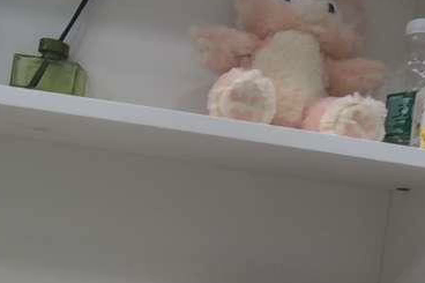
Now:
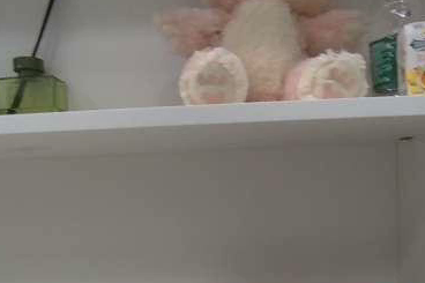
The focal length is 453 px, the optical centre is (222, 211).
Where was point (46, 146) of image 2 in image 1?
[63, 129]
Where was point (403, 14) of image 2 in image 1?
[424, 74]
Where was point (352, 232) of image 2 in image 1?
[336, 269]
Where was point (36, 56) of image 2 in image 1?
[63, 41]
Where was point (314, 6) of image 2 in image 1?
[341, 50]
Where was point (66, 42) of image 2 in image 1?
[95, 34]
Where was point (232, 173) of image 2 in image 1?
[233, 192]
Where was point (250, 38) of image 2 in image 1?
[279, 67]
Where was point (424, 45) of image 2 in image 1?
out of view
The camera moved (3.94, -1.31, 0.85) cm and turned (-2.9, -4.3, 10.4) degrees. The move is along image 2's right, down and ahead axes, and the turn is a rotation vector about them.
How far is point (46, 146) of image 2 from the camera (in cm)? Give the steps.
In image 1: (63, 129)
Lens distortion: small
Corrected for the turn = (63, 129) rotated by (2.9, 4.3, -10.4) degrees = (85, 134)
Disparity in x = 85 − 46 = 39 px
Pixels from centre = 85 − 222 = -137 px
Depth = (focal length × move right − pixels from centre × move ahead) ÷ disparity = (453 × 3.94 − (-137) × 0.85) ÷ 39 = (1784.82 − (-116.45)) ÷ 39 = 1901.27 ÷ 39 = 48.8 cm
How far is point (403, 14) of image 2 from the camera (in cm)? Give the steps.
In image 1: (424, 74)
Lens distortion: small
Corrected for the turn = (424, 74) rotated by (2.9, 4.3, -10.4) degrees = (438, 4)
Disparity in x = 438 − 403 = 35 px
Pixels from centre = 438 − 222 = 216 px
Depth = (focal length × move right − pixels from centre × move ahead) ÷ disparity = (453 × 3.94 − 216 × 0.85) ÷ 35 = (1784.82 − 183.6) ÷ 35 = 1601.22 ÷ 35 = 45.7 cm
